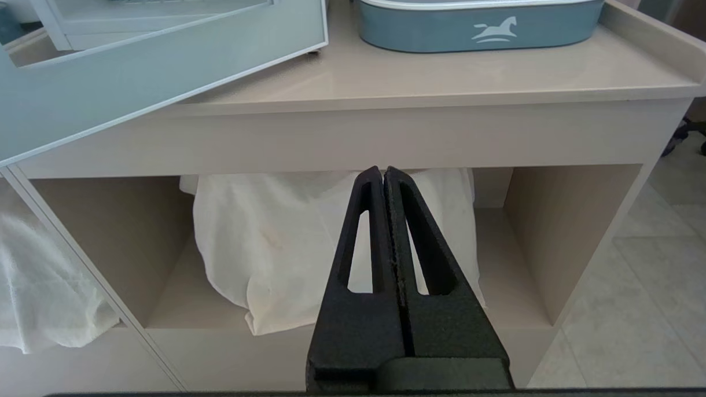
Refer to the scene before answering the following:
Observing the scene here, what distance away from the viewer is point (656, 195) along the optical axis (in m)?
1.450

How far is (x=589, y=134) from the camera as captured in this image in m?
0.439

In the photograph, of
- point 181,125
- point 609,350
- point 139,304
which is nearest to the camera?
point 181,125

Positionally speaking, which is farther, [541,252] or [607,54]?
[541,252]

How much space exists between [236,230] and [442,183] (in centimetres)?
37.1

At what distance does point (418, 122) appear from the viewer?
42.5 cm

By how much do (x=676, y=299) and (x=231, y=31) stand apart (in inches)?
57.64

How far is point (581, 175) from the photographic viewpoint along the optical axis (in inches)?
24.05

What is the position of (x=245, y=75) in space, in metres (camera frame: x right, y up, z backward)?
(-0.123, 0.141, -0.429)

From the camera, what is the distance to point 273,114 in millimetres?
421

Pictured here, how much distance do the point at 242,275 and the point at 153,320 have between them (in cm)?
21.5

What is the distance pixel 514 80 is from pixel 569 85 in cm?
5.6

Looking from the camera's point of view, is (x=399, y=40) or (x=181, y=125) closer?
(x=181, y=125)

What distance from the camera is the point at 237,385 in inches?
35.32

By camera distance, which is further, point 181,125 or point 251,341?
point 251,341

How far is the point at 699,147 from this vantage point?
1.620 meters

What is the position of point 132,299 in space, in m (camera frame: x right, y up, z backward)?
(-0.425, -0.195, -0.721)

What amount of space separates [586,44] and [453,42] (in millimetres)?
176

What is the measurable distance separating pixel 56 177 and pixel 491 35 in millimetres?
599

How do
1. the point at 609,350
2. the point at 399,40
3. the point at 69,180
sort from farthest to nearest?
the point at 609,350 > the point at 69,180 > the point at 399,40

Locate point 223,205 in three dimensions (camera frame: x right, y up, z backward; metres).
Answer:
(-0.224, -0.011, -0.650)

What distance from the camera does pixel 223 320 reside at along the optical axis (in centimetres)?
76.1

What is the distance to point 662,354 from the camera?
1.065 meters
